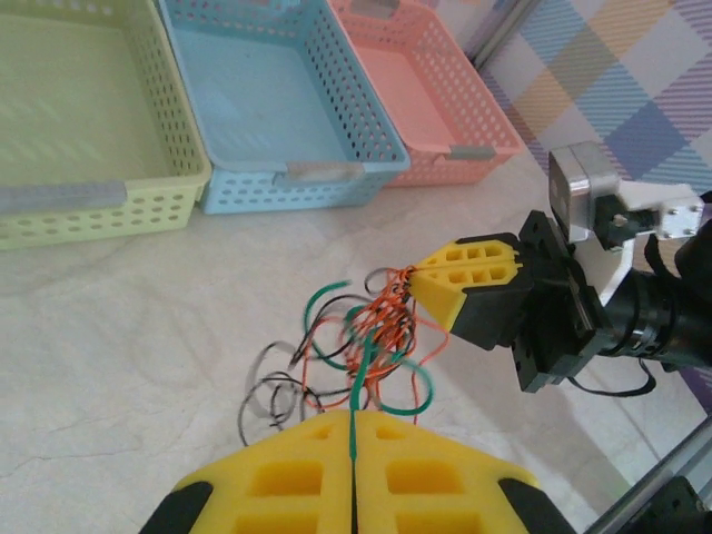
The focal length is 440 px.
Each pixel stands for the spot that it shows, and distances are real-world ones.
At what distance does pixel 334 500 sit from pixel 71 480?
296 mm

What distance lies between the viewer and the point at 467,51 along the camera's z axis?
33.78 inches

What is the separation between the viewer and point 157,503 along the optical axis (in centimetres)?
28.8

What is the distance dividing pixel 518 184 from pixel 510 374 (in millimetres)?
334

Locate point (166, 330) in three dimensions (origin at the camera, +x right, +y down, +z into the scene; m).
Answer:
(-0.145, 0.050, 0.345)

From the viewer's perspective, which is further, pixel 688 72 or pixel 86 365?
pixel 688 72

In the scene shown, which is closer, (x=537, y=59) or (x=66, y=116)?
(x=66, y=116)

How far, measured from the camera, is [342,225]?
48.0 centimetres

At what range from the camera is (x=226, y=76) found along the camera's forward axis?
51.3 centimetres

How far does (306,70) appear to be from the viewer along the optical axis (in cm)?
58.0

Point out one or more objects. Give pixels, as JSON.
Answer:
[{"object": "cables", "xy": [379, 328]}]

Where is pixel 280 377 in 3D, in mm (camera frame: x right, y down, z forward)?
(-58, 91, 366)

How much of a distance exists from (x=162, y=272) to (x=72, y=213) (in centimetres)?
8.2

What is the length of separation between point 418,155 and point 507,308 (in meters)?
0.272

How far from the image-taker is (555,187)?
0.240 m

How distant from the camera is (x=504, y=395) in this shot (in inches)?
18.08

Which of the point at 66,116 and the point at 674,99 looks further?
the point at 674,99

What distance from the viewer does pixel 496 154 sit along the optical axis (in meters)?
0.535
